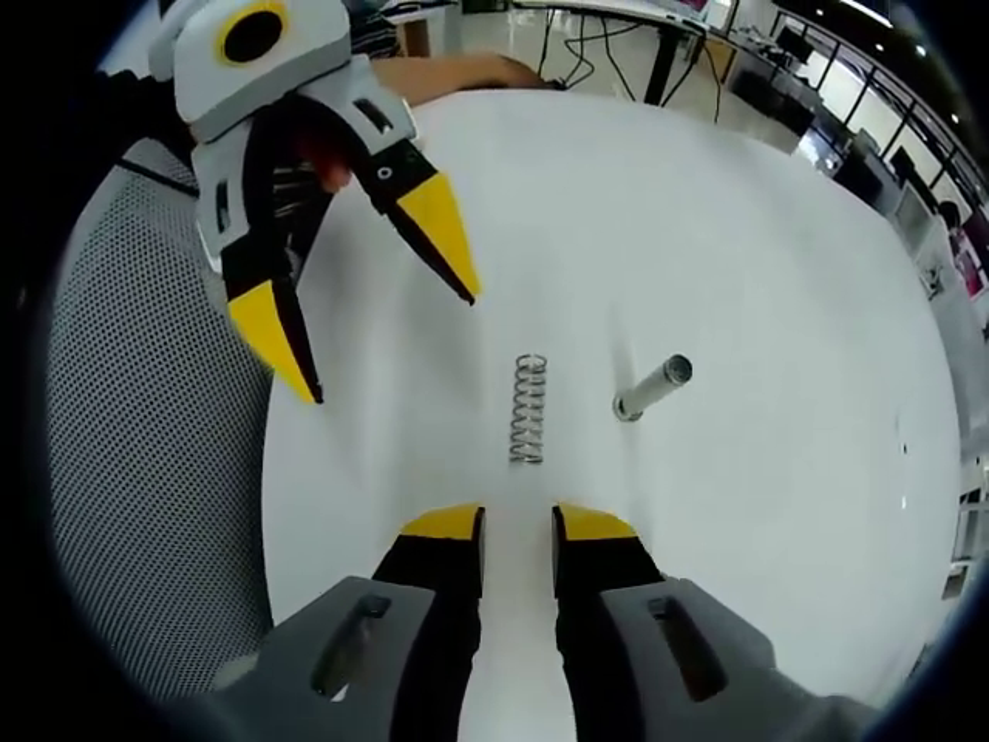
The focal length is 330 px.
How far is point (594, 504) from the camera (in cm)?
14.4
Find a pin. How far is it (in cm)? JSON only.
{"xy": [652, 388], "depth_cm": 12.4}
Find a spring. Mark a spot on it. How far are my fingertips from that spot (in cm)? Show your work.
Where the fingertips would meet: at (516, 516), depth: about 12.5 cm
Spring: at (529, 405), depth: about 16.2 cm
Ahead = object depth - fingertip depth = 16.2 - 12.5 = 3.7 cm
Right of the fingertips: about 0.7 cm
Down from the fingertips: about -4.2 cm
Straight-line distance = sqrt(ahead^2 + right^2 + down^2) = sqrt(3.7^2 + 0.7^2 + (-4.2)^2) = 5.6 cm
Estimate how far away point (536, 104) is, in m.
0.288
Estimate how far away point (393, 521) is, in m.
0.140
